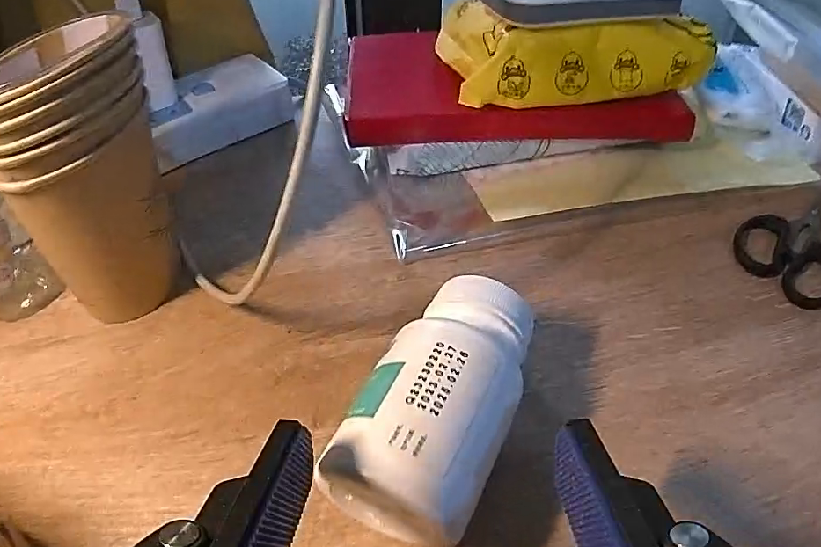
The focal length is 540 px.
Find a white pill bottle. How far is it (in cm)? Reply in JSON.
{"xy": [441, 407], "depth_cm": 13.2}
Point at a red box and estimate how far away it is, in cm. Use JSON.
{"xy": [406, 91], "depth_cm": 25.6}
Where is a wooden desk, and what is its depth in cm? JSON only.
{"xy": [749, 416], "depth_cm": 16.9}
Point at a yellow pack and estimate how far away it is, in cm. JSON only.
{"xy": [582, 64], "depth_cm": 22.9}
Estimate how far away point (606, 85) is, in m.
0.237
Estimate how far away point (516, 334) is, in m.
0.158
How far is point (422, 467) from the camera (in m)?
0.121
